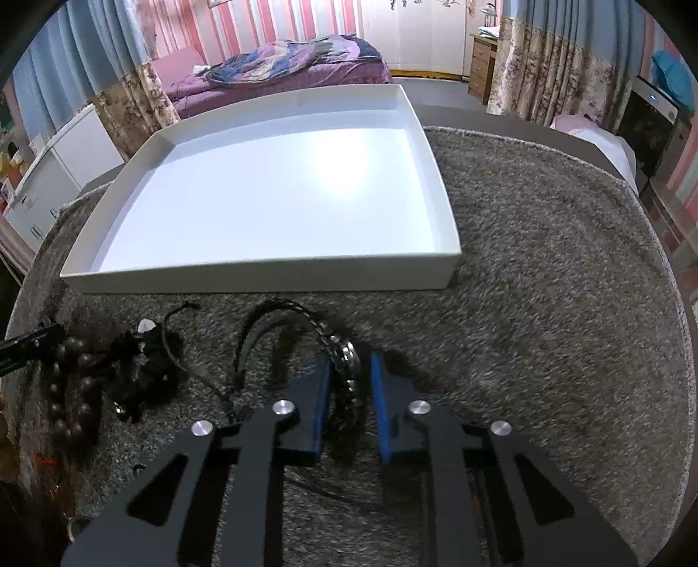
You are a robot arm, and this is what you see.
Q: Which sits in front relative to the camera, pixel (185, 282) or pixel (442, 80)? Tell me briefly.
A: Pixel (185, 282) is in front.
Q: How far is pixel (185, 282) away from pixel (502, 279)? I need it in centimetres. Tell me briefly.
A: That's roughly 19.3 cm.
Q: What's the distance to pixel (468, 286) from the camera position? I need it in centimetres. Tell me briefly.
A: I'd estimate 14.4 cm.
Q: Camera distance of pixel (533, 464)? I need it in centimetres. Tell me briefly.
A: Its depth is about 4.6 cm.
